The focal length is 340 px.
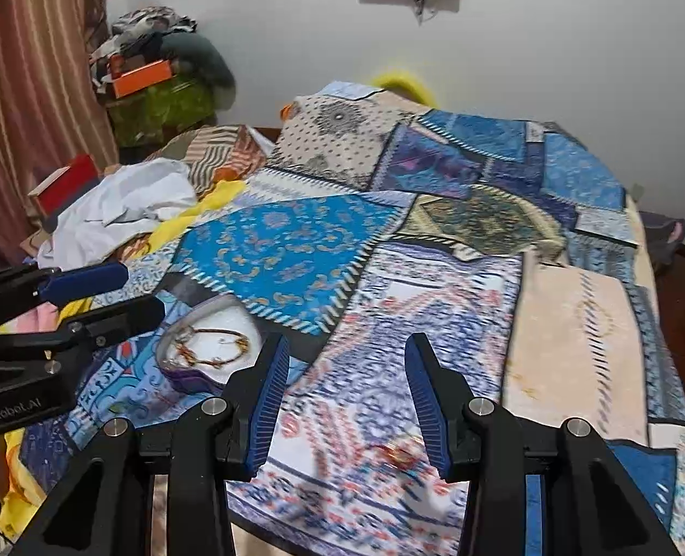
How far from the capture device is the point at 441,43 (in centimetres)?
108.7

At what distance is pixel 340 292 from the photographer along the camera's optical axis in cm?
33.8

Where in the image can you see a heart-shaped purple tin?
(188, 375)

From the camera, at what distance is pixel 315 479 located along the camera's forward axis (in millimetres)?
182

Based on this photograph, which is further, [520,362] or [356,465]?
[520,362]

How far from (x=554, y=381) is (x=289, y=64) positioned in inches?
64.29

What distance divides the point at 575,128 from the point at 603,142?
6.32 inches

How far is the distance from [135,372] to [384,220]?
364 mm

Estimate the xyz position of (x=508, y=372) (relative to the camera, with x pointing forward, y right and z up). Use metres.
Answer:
(0.237, 0.131, -0.076)

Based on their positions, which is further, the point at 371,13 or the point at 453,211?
the point at 371,13

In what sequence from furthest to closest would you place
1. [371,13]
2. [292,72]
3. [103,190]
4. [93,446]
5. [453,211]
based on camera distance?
[292,72] → [371,13] → [103,190] → [453,211] → [93,446]

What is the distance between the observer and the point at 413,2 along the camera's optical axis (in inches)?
39.02

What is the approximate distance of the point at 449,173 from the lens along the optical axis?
24.51 inches

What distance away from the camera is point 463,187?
496 mm

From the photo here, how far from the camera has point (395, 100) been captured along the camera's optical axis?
28.99 inches

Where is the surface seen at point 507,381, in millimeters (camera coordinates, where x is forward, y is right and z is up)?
(230, 127, -82)

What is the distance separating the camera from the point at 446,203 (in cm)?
47.0

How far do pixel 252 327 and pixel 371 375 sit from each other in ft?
0.374
